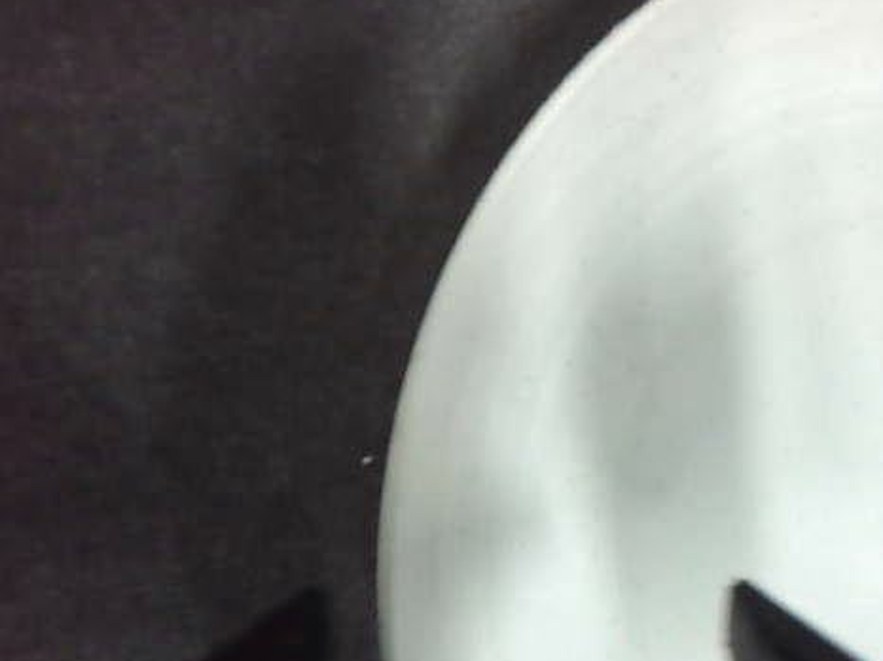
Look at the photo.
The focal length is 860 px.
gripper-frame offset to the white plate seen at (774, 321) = 4 cm to the right, 3 cm up, 4 cm forward
